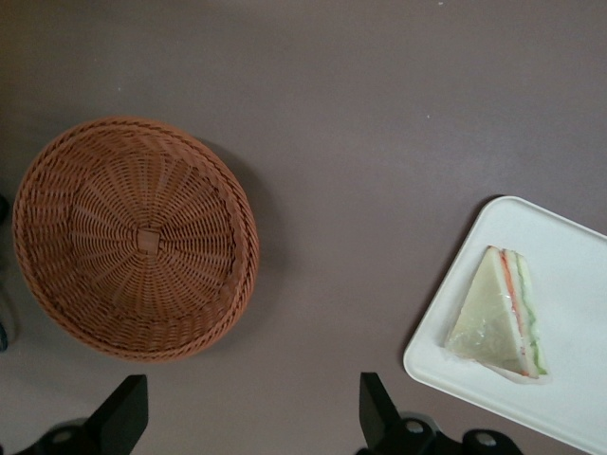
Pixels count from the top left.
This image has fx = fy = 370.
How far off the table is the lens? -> approx. 45.3 cm
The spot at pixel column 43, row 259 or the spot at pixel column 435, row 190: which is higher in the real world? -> the spot at pixel column 43, row 259
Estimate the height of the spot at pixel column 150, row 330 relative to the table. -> approx. 2.5 cm
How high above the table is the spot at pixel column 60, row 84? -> approx. 0.0 cm
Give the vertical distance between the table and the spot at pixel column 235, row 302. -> approx. 5.5 cm
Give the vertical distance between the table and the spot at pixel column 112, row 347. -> approx. 5.2 cm
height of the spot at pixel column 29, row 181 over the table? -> approx. 5.6 cm
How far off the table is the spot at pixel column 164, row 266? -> approx. 1.6 cm
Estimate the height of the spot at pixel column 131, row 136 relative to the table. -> approx. 3.9 cm
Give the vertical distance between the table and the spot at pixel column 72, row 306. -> approx. 3.7 cm
